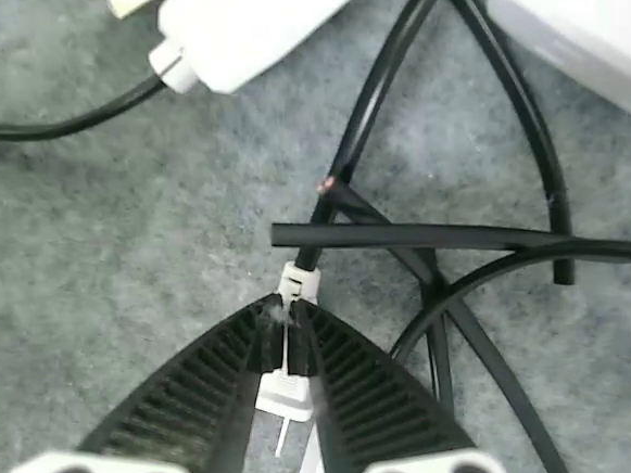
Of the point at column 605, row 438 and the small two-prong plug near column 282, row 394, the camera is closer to the small two-prong plug near column 282, row 394.
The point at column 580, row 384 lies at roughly 15.2cm from the camera.
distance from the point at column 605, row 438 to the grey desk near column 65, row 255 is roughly 17.3cm
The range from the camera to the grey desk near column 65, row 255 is 14.1cm.
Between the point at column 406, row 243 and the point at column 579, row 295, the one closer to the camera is the point at column 406, row 243.
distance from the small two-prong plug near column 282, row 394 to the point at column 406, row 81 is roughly 8.8cm
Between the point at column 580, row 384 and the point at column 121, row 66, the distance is 16.2cm.
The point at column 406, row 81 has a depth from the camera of 13.1cm.
